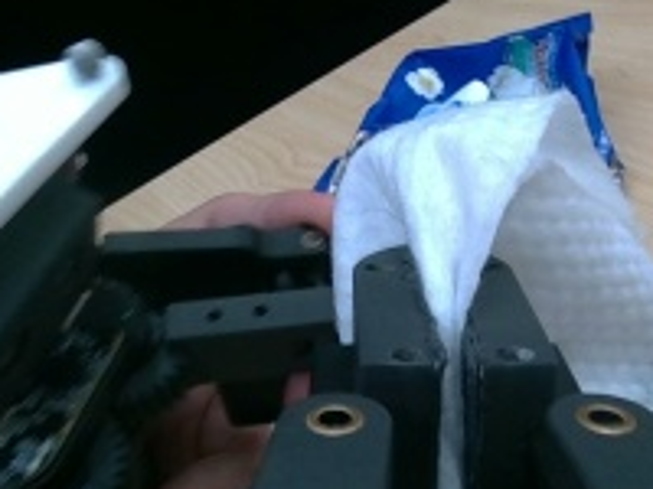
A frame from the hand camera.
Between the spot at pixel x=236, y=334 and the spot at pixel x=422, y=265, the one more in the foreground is the spot at pixel x=422, y=265.
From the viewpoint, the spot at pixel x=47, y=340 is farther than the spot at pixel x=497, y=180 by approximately 4 centimetres.
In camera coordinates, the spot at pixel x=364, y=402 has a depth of 7 centimetres.
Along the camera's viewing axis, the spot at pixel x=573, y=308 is 10 centimetres out.
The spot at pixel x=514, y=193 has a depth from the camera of 10 centimetres.
